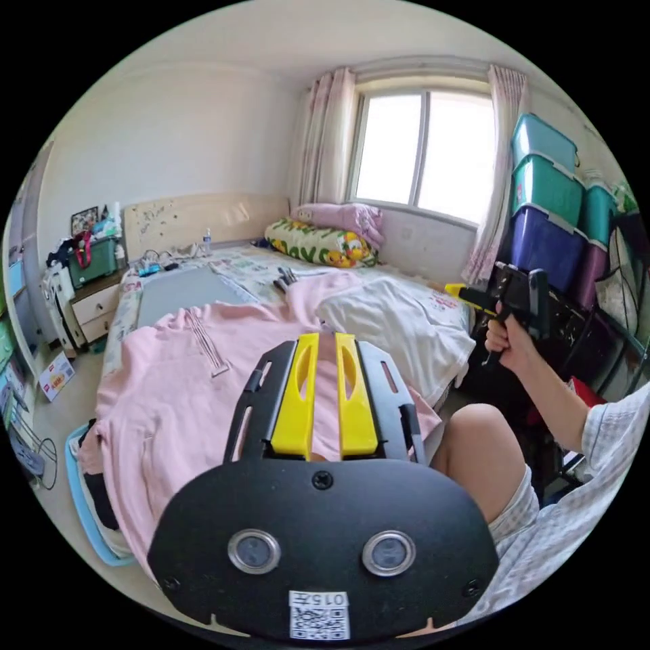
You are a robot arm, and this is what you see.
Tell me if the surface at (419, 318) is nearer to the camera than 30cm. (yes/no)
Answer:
No
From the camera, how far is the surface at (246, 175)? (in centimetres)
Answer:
I'd estimate 170.6cm.
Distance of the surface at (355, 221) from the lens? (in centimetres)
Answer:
It's roughly 138.3cm from the lens.
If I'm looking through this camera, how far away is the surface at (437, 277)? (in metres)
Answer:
Depth: 1.514m.
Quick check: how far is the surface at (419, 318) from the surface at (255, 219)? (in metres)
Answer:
I'd say 2.431m.
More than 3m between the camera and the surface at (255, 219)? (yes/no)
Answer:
No
